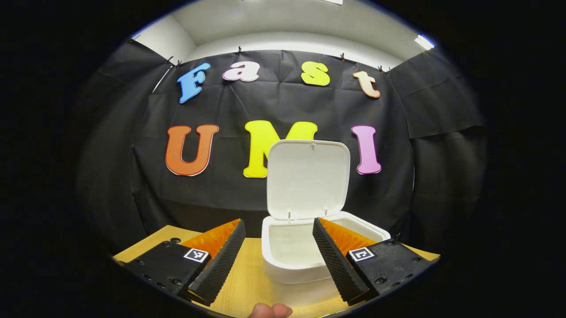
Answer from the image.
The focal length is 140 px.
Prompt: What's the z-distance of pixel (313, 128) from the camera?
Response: About 629 millimeters

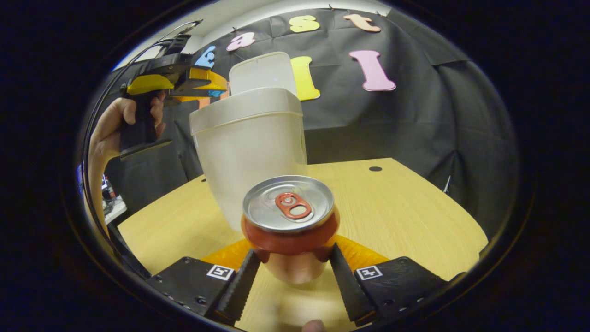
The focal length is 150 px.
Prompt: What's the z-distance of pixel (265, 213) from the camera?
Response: About 82 millimeters

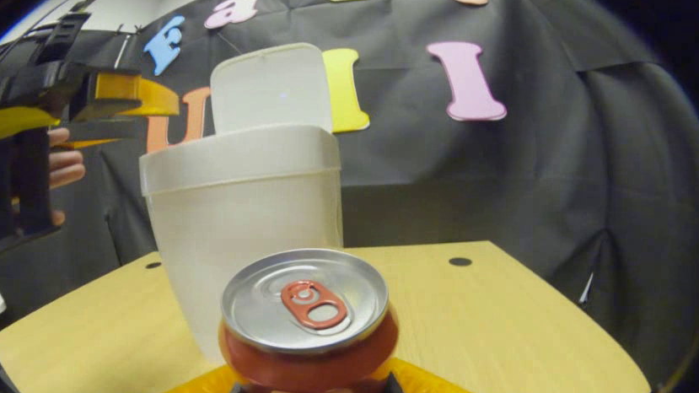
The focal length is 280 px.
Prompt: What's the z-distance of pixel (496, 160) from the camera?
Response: About 634 millimeters

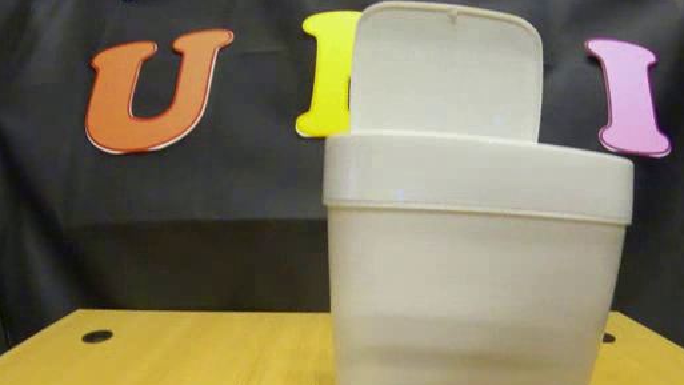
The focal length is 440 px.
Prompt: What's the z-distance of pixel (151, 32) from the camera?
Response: About 742 millimeters

